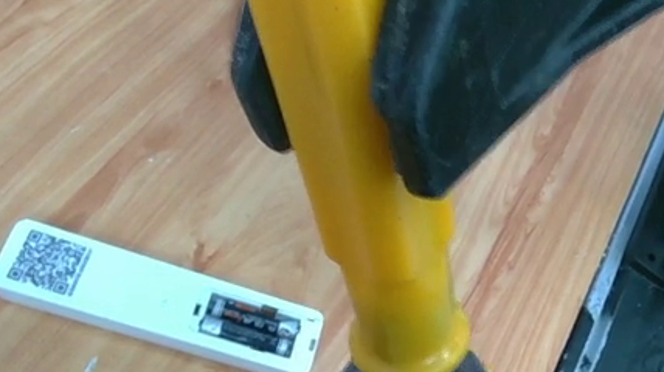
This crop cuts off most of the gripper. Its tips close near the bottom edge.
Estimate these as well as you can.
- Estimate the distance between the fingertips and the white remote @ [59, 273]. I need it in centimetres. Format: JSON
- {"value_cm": 22.5}
